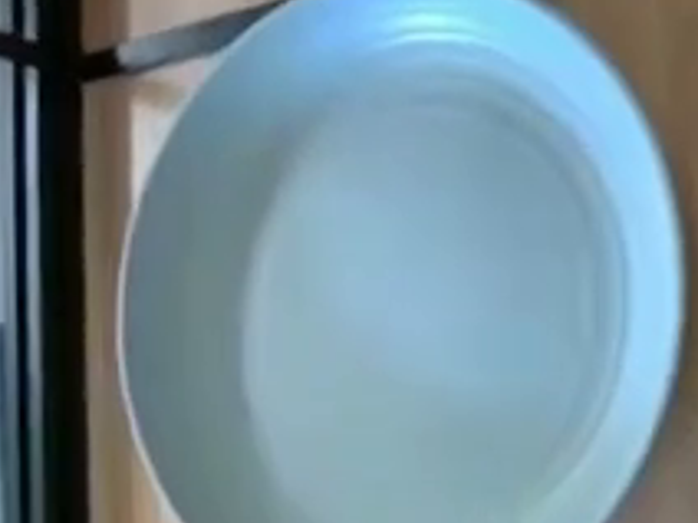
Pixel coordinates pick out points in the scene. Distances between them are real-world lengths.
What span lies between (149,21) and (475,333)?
7.32 inches

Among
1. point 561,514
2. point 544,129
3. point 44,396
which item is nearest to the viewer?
point 561,514

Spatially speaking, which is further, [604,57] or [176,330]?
[176,330]

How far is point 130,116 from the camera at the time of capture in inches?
16.81

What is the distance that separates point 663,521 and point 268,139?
179 millimetres

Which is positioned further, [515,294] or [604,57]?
[515,294]

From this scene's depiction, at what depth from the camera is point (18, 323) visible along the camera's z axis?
1.385 feet

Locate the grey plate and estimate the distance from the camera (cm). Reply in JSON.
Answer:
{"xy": [400, 291], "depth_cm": 34.1}

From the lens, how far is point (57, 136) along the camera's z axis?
43.3 cm

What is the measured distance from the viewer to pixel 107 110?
435 mm

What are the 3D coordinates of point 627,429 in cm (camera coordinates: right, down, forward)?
(7.3, 4.4, 27.2)

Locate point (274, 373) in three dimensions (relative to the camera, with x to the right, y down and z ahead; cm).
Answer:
(-2.3, 3.8, 36.4)

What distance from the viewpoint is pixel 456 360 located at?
1.066 feet

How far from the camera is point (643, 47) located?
1.006 ft

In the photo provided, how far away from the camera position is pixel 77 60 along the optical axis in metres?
0.44

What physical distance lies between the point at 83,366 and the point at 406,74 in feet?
0.56

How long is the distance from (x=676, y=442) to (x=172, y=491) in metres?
0.17

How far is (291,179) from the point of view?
0.37 meters
